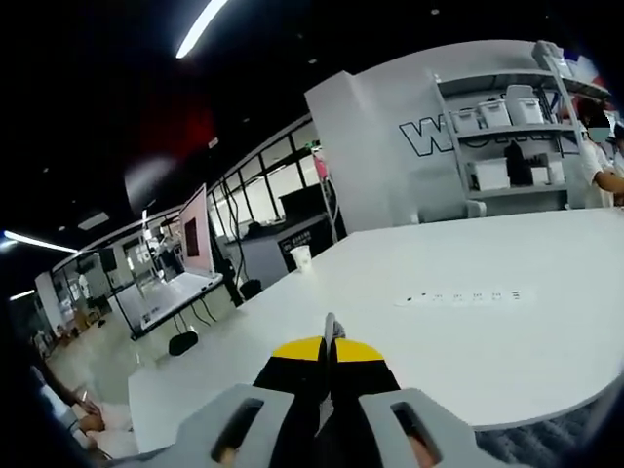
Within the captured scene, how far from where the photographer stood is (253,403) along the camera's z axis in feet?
0.160

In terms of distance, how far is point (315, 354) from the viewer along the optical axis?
0.086 m

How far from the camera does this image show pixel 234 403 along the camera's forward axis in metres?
0.045
